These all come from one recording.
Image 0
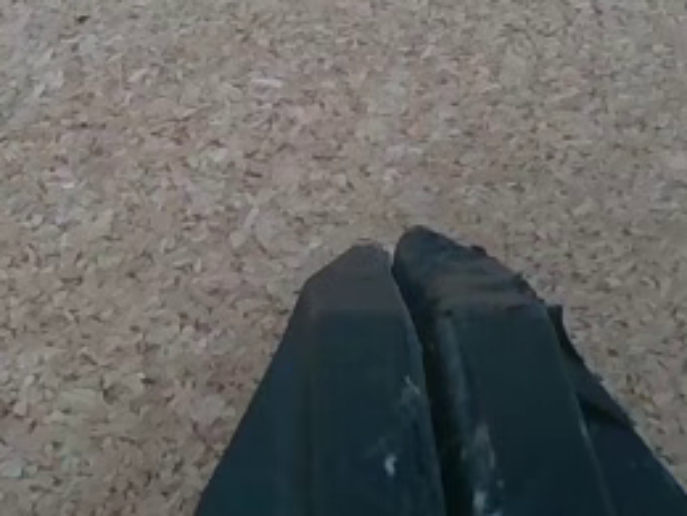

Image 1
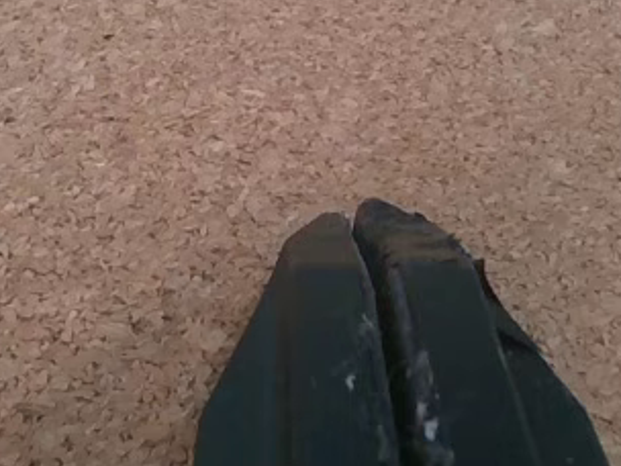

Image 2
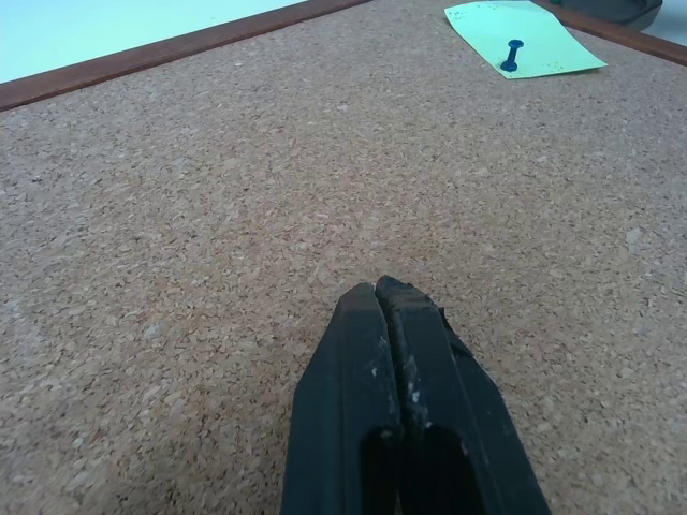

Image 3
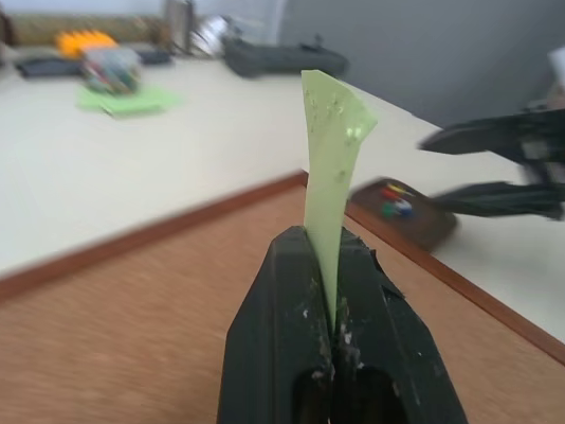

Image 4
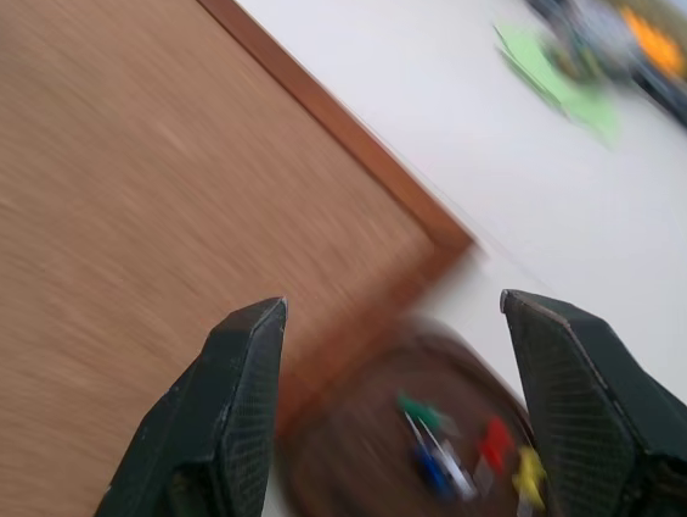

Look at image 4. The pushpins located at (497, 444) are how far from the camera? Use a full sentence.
The distance between the camera and the pushpins located at (497, 444) comes out to 6.4 inches.
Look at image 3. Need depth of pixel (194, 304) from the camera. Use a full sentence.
From the look of it, pixel (194, 304) is 9.0 inches from the camera.
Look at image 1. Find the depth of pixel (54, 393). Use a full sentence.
The z-distance from the camera to pixel (54, 393) is 3.6 inches.
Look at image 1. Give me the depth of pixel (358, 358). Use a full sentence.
From the lens, pixel (358, 358) is about 2.6 inches away.
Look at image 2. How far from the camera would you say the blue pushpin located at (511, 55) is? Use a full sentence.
Looking through the camera, the blue pushpin located at (511, 55) is about 7.9 inches away.
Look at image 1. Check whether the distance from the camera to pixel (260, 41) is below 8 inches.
yes
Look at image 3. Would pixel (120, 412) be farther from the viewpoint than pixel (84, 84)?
no
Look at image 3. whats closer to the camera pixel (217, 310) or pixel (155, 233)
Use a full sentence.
For pixel (217, 310) versus pixel (155, 233), closer to the camera is pixel (217, 310).
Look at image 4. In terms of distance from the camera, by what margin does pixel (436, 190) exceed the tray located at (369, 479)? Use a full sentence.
Pixel (436, 190) is farther from the camera than the tray located at (369, 479) by 4.2 inches.
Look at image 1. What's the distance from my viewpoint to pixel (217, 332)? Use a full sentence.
From the lens, pixel (217, 332) is about 3.9 inches away.
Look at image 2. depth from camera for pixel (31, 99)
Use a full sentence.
Pixel (31, 99) sits 6.4 inches from the camera.
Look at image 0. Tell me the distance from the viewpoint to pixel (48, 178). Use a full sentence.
Pixel (48, 178) appears at a camera distance of 4.6 inches.
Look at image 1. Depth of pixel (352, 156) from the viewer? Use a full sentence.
Pixel (352, 156) appears at a camera distance of 4.7 inches.
